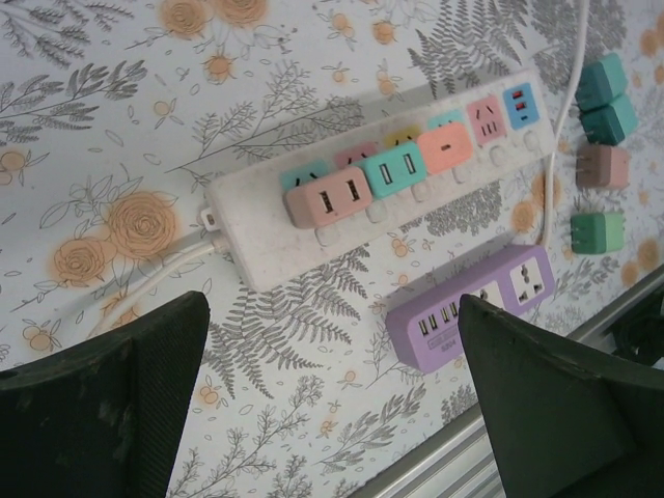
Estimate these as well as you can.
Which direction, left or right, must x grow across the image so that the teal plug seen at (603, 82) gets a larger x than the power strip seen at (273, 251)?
Right.
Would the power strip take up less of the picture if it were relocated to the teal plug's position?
Yes.
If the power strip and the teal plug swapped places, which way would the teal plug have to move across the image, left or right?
Left.
